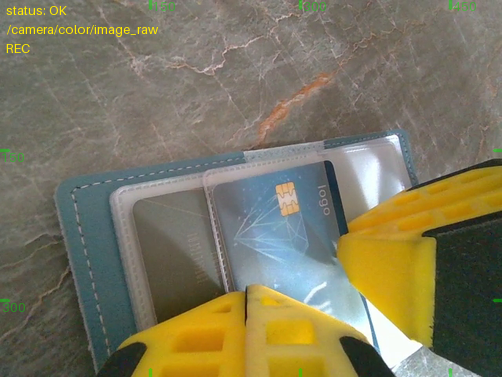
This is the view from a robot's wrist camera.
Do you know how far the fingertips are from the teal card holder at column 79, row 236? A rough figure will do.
I'd put it at 53 mm.
